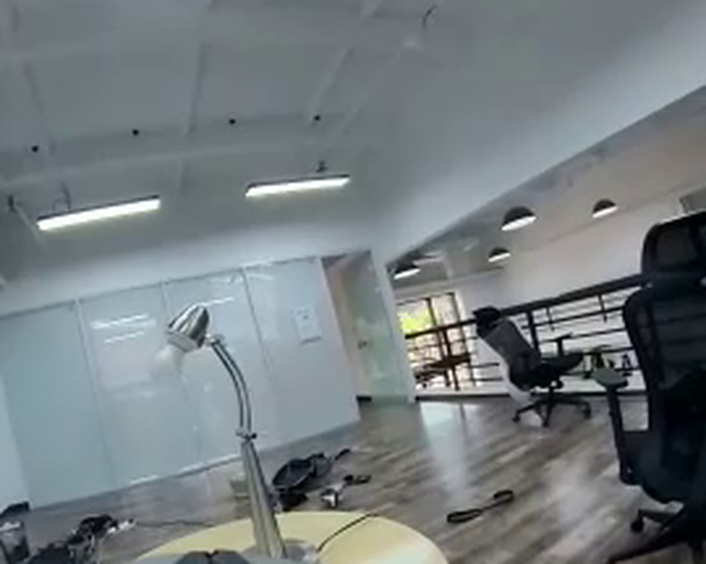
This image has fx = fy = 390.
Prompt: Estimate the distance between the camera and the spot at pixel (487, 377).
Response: The spot at pixel (487, 377) sits about 5.70 m away.

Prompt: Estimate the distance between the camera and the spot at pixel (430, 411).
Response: The spot at pixel (430, 411) sits about 5.06 m away.

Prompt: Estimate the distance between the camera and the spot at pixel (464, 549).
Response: The spot at pixel (464, 549) sits about 1.69 m away.

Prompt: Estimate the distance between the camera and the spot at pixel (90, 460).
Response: The spot at pixel (90, 460) sits about 3.53 m away.

